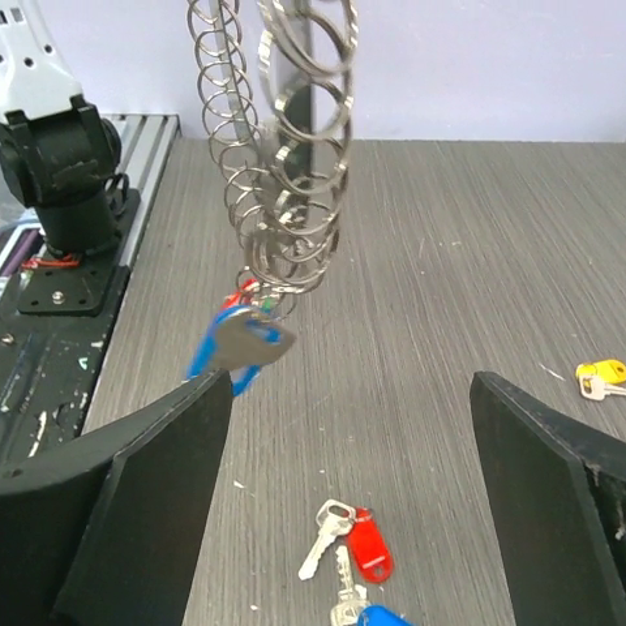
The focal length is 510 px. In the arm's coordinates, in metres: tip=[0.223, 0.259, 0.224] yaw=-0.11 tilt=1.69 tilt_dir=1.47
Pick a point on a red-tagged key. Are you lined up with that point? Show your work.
Red-tagged key: at (368, 547)
Where the gripper would land, going straight down: (315, 616)
Error right in the picture ≈ 0.032 m
Error up in the picture ≈ 0.040 m
Picture right, in the arm's axes = (cos(yaw), sin(yaw)) = (cos(-0.11), sin(-0.11)) = (0.994, -0.110)
Picture up, in the arm's axes = (-sin(yaw), cos(yaw)) = (0.110, 0.994)
Move = error right * picture right + error up * picture up = 0.032 * (0.994, -0.110) + 0.040 * (0.110, 0.994) = (0.036, 0.036) m
New position = tip + move = (0.223, 0.259) + (0.036, 0.036) = (0.259, 0.295) m
Length of the move = sqrt(0.036^2 + 0.036^2) = 0.051 m
Lined up (within 0.02 m)? 0.051 >= 0.02, so no
